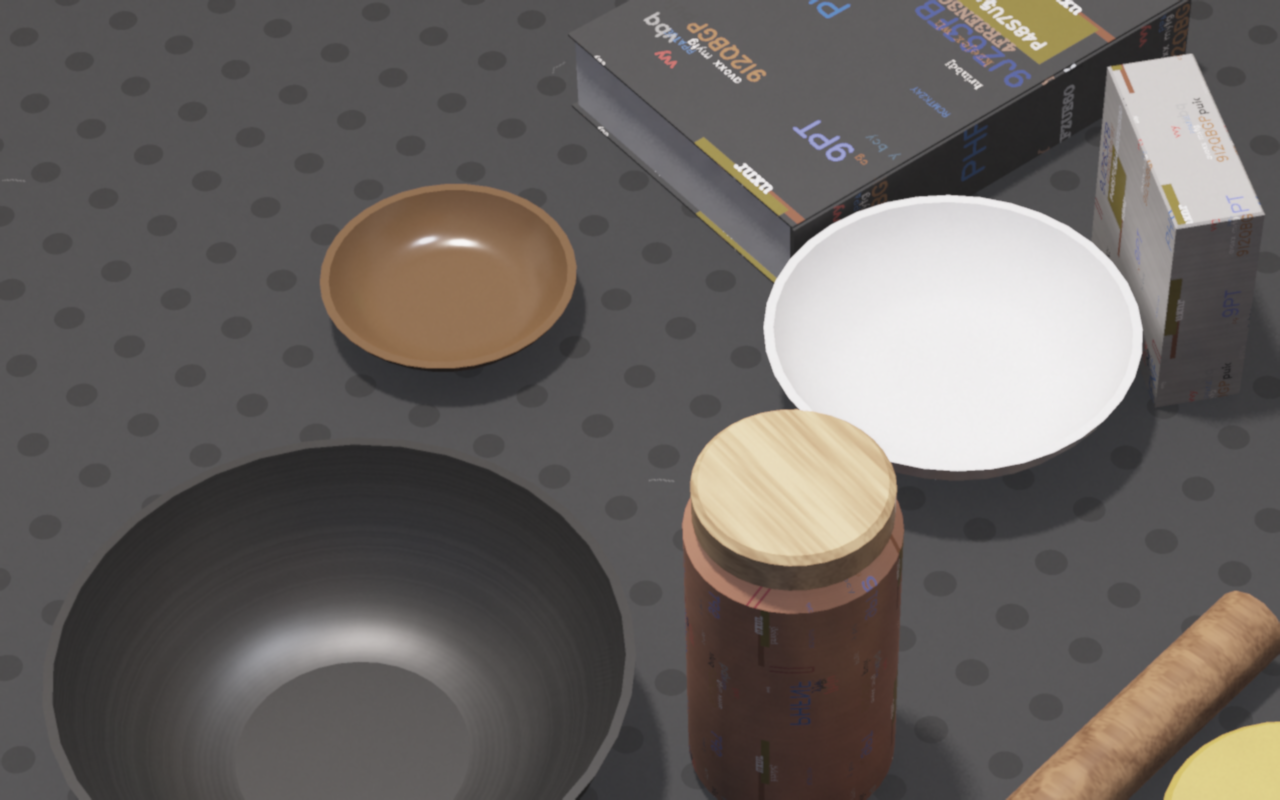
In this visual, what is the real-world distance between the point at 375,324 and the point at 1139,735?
12.23 inches

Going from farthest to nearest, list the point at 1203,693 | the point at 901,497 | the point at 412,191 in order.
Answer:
the point at 412,191, the point at 901,497, the point at 1203,693

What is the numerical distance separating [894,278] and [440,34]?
0.705 feet

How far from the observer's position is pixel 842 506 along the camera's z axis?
1024 mm

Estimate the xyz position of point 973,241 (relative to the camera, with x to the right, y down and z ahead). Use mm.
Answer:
(114, -54, 1244)

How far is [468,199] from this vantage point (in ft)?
4.168

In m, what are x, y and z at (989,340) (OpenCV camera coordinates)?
(0.118, -0.020, 1.234)

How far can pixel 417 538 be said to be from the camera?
3.788ft

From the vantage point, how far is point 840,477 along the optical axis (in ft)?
3.383

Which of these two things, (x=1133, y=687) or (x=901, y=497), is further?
(x=901, y=497)

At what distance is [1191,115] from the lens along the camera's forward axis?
118.7 centimetres

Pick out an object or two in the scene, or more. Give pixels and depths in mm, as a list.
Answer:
- box [1178, 226]: 1153 mm
- jar [792, 609]: 1024 mm

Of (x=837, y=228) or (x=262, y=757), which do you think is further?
(x=837, y=228)

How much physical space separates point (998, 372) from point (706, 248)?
0.117 metres

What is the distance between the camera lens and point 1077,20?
1.294m

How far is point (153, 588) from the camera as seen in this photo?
1135mm

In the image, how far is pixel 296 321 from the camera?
1.254 m

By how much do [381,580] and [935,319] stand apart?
0.218 metres
